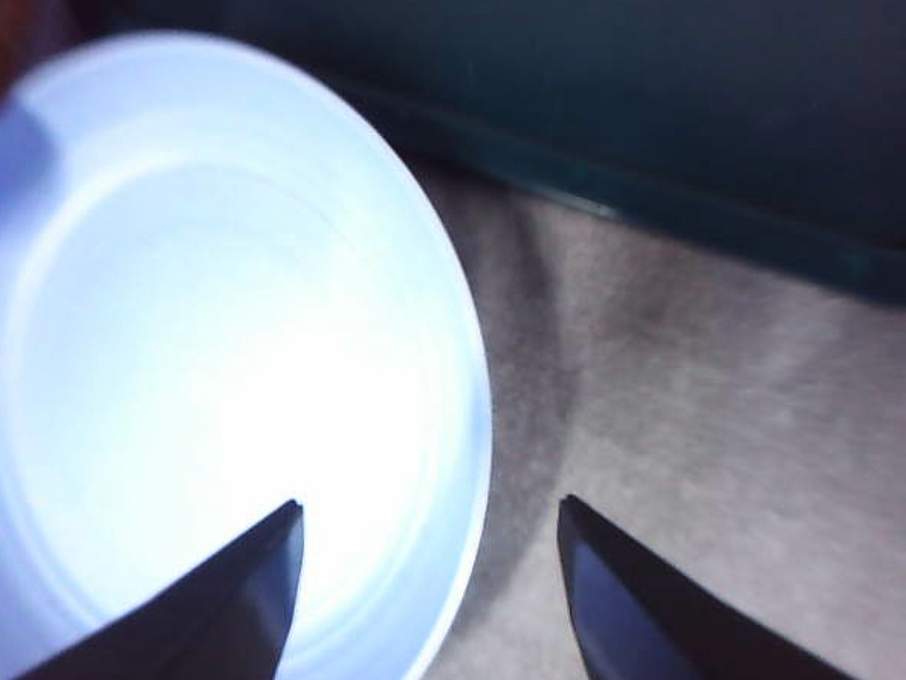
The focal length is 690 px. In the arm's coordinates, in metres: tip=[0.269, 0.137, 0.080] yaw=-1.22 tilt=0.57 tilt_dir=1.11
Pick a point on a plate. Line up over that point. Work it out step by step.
Plate: at (205, 318)
Where the gripper would land: (521, 477)
Error right in the picture ~ -0.097 m
Error up in the picture ~ 0.043 m
Picture right, in the arm's axes = (cos(yaw), sin(yaw)) = (cos(-1.22), sin(-1.22)) = (0.344, -0.939)
Picture up, in the arm's axes = (-sin(yaw), cos(yaw)) = (0.939, 0.344)
Move = error right * picture right + error up * picture up = -0.097 * (0.344, -0.939) + 0.043 * (0.939, 0.344) = (0.007, 0.106) m
New position = tip + move = (0.269, 0.137) + (0.007, 0.106) = (0.276, 0.243) m
Length of the move = sqrt(0.007**2 + 0.106**2) = 0.106 m
Lined up already (within 0.02 m)? 0.106 >= 0.02, so no
